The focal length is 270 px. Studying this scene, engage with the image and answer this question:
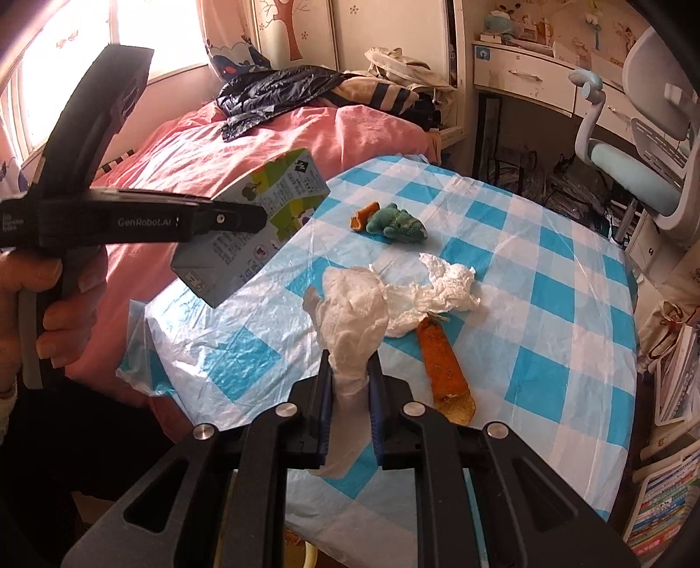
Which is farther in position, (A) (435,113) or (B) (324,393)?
(A) (435,113)

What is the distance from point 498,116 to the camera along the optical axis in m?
1.070

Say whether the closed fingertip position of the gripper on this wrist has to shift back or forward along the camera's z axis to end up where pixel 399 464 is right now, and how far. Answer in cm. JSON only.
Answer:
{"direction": "back", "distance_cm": 6.8}

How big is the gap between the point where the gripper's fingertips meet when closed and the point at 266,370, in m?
0.097

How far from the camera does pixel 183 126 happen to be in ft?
2.725

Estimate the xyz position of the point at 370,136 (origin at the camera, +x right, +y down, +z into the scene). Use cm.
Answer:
(4.3, -33.4, 50.4)

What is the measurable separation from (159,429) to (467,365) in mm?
443

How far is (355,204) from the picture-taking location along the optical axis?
1.182ft

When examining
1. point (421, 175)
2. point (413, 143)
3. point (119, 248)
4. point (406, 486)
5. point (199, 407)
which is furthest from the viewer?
point (413, 143)

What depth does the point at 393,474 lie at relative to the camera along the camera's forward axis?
5.41 inches

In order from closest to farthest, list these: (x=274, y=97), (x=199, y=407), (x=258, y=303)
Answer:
1. (x=199, y=407)
2. (x=258, y=303)
3. (x=274, y=97)

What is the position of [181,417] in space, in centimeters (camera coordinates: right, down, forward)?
(-25.9, 19.0, 32.3)

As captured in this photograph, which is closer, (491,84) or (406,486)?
(406,486)

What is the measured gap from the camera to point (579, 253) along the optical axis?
0.261 metres

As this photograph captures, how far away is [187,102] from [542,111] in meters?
1.883

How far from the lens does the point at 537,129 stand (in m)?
0.972

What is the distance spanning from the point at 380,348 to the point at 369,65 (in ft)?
4.189

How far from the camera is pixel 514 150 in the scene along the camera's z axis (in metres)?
1.134

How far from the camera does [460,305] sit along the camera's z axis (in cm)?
21.3

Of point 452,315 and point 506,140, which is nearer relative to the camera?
point 452,315

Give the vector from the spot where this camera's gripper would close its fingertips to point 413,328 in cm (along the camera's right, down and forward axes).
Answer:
(5.0, -0.8, 8.1)

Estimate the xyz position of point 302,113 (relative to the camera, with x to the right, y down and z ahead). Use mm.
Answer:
(-114, -437, 542)

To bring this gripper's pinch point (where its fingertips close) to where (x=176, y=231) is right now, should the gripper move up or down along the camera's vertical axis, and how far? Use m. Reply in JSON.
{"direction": "up", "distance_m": 0.063}

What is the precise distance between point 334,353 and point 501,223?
0.317m

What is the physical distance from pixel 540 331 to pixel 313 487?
8.71 inches

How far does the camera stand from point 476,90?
76.2 cm

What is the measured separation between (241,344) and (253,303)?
4.7 cm
